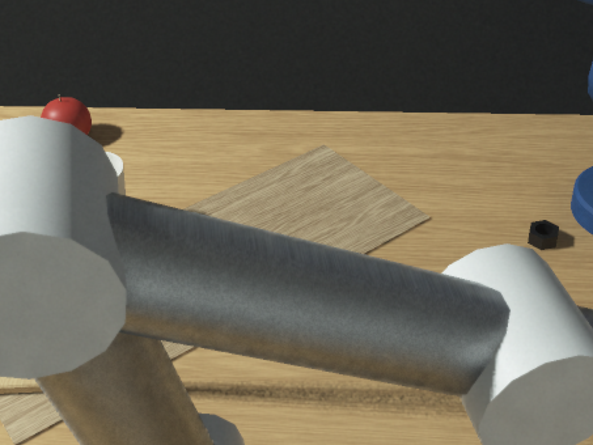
| nearer to lens (the spot at pixel (x=117, y=432) / the nut at (x=543, y=234)) | The spot at pixel (x=117, y=432). |
| camera-to-spot at pixel (x=402, y=313) distance | 0.419 m. |
| 3D distance between the spot at pixel (x=233, y=306) and the spot at pixel (x=204, y=196) | 0.696 m. |
| closer: the spot at pixel (x=204, y=196) or the spot at pixel (x=88, y=258) | The spot at pixel (x=88, y=258). |
| viewer distance to the spot at pixel (x=543, y=238) | 0.948 m. |
| closest to lens, the spot at pixel (x=233, y=306) or the spot at pixel (x=410, y=391) | The spot at pixel (x=233, y=306). |
